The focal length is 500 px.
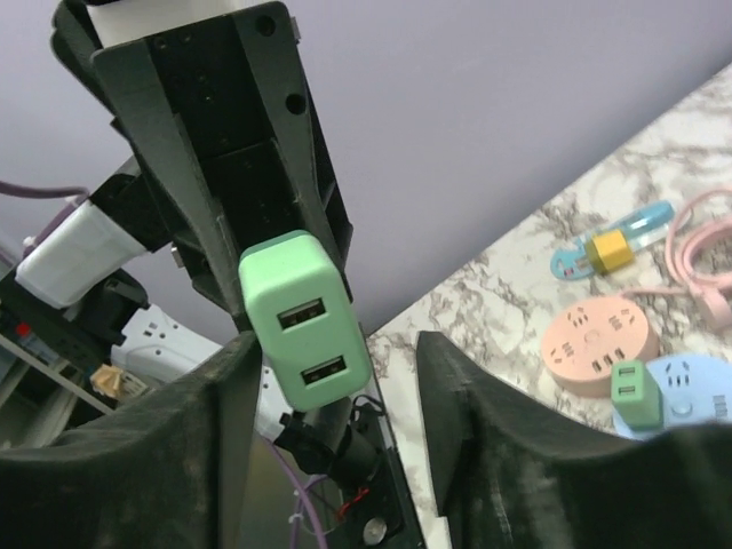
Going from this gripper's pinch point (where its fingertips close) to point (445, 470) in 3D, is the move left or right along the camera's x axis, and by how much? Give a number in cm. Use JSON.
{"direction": "right", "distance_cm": 2.3}

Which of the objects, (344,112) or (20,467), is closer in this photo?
(20,467)

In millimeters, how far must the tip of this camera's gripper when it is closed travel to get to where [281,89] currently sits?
102

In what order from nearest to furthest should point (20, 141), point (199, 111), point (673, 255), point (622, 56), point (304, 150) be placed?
1. point (304, 150)
2. point (199, 111)
3. point (673, 255)
4. point (20, 141)
5. point (622, 56)

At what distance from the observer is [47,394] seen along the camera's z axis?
246.1 cm

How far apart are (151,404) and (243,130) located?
15.0 cm

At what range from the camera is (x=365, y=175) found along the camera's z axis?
2.454 ft

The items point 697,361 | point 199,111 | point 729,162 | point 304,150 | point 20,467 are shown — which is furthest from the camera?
point 729,162

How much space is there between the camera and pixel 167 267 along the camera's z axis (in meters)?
0.755

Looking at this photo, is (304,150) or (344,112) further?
(344,112)

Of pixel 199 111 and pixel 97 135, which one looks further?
pixel 97 135

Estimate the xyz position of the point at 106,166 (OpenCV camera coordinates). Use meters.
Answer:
(-0.353, -0.147, 0.671)

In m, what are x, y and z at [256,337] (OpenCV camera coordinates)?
(-0.029, 0.017, 0.130)

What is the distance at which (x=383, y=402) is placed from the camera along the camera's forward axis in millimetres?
685

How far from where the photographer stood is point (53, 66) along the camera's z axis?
0.612 meters

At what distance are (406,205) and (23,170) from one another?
53.8 cm

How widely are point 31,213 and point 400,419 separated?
576 millimetres

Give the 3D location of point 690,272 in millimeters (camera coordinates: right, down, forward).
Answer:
(324, -2, 493)

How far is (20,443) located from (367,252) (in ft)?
7.750

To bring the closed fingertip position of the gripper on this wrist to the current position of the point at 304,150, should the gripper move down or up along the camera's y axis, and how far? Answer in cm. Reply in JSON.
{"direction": "up", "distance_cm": 6.5}

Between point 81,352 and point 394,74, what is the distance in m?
0.521

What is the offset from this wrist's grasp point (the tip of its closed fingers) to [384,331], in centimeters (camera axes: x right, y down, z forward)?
(3.7, 7.2, 65.2)

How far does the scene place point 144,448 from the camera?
0.213ft

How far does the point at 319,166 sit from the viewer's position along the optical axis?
0.223 m

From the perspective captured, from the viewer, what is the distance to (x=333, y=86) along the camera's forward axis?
68.6 cm

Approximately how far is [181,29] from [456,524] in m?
0.195

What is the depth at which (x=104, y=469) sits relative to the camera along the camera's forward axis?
2.03 inches
